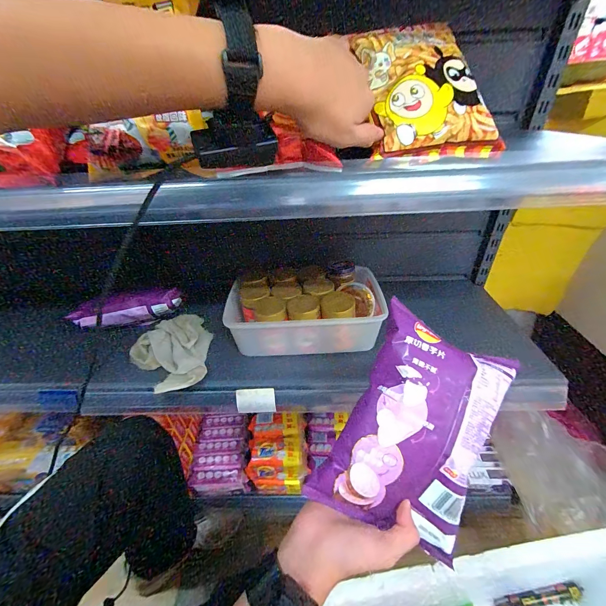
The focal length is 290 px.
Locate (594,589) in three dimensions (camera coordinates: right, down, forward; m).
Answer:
(0.601, 0.590, 0.606)

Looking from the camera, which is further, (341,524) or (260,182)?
(260,182)

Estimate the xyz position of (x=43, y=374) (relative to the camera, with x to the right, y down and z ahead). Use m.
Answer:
(-0.502, 0.138, 0.570)

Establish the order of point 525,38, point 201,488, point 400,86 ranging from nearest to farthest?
point 400,86, point 525,38, point 201,488

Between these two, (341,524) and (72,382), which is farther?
(72,382)

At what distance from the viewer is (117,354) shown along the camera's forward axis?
62.9 centimetres

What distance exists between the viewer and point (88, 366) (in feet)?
1.99

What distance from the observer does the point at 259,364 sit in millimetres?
591

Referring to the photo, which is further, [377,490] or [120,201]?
[120,201]

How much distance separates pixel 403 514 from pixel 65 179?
515 millimetres

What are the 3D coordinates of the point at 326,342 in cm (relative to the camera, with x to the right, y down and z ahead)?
(4.6, 7.7, 58.2)

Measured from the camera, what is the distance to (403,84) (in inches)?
12.28

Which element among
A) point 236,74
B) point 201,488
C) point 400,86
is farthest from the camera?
point 201,488

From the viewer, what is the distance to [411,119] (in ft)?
1.01

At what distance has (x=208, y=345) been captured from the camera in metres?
0.62

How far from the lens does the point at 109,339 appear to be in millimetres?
627

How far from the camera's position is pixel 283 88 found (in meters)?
0.22

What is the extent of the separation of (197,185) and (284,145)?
107 millimetres

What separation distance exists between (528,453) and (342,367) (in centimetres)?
52.3

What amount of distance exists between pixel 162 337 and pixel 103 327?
0.427 feet

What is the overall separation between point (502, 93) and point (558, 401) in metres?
0.60

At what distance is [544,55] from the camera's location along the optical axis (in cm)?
53.8

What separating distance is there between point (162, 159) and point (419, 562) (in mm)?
685
